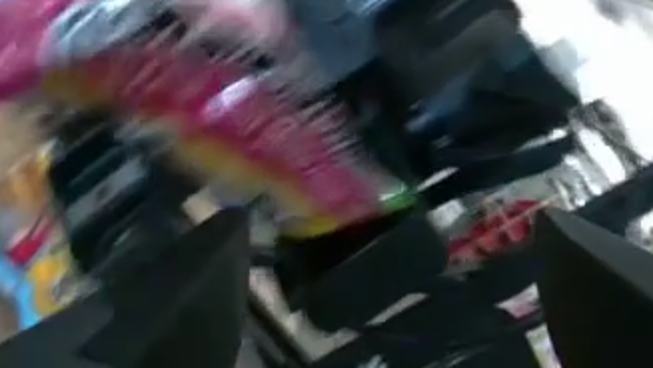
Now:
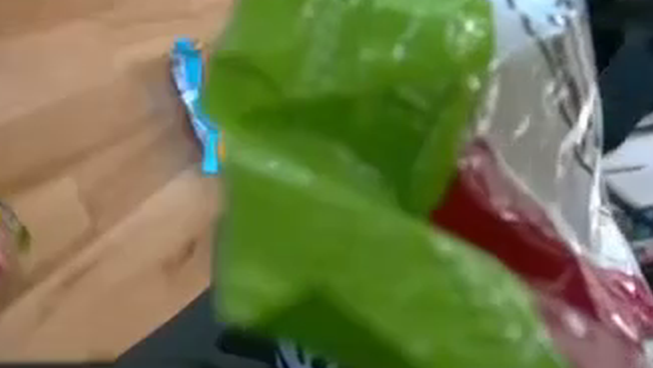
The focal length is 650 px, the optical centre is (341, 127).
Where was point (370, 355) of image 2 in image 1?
moved
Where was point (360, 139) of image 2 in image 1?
moved
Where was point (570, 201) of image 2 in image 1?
moved
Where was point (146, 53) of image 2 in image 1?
out of view
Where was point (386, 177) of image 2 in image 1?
moved
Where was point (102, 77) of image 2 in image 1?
out of view
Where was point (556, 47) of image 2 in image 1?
moved
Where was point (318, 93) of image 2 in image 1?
moved
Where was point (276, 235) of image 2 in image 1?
moved
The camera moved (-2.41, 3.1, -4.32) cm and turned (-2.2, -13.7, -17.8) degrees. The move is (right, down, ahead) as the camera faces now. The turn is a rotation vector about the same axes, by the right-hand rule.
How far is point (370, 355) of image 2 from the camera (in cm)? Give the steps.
In image 1: it moved, so can't triangulate
Depth by eye ≈ 5.3 cm
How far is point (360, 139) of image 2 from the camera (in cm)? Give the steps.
In image 1: it moved, so can't triangulate
Depth by eye ≈ 5.6 cm
